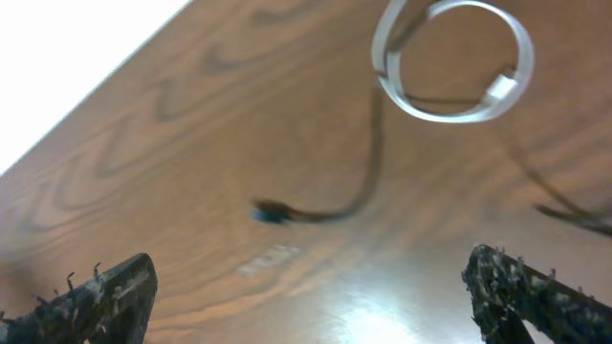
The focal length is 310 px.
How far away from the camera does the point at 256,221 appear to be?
13.60 inches

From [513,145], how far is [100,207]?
19.66 inches

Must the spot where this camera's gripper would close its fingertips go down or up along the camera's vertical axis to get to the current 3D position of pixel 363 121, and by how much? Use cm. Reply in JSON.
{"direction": "up", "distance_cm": 8.1}

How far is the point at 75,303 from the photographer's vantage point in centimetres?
6.5

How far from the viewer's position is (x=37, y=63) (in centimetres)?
34.3

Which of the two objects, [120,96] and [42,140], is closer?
[120,96]

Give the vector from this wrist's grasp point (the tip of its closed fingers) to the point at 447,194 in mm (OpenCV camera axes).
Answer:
(127, -14, 178)

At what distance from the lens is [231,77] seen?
0.34m

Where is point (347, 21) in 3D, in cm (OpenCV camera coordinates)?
(4.2, -14.2, 29.4)

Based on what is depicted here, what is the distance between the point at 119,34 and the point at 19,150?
0.28 m

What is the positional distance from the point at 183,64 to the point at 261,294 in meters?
0.28

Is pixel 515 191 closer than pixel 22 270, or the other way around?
pixel 515 191

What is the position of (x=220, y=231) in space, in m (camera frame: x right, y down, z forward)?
(-0.097, 0.072, 0.364)

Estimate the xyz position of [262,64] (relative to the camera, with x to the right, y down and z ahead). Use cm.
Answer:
(-4.3, -11.3, 32.9)

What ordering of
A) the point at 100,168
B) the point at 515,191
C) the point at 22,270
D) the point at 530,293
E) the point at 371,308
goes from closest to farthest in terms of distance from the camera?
the point at 530,293 → the point at 515,191 → the point at 371,308 → the point at 100,168 → the point at 22,270

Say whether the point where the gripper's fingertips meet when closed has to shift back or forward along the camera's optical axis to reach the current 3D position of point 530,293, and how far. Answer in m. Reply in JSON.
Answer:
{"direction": "back", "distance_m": 0.025}

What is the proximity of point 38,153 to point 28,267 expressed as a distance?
194 millimetres

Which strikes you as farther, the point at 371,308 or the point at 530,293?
the point at 371,308

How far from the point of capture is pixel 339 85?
0.987 feet

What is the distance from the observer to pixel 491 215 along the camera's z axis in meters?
0.26

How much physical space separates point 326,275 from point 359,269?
1.39 inches

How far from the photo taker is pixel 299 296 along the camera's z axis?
0.33m

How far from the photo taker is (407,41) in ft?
0.91

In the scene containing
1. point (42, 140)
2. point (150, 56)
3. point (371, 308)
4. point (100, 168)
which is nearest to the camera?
point (371, 308)

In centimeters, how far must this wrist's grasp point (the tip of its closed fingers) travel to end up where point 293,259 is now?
24.5

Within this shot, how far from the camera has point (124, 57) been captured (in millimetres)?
396

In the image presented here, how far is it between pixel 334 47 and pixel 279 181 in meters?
0.14
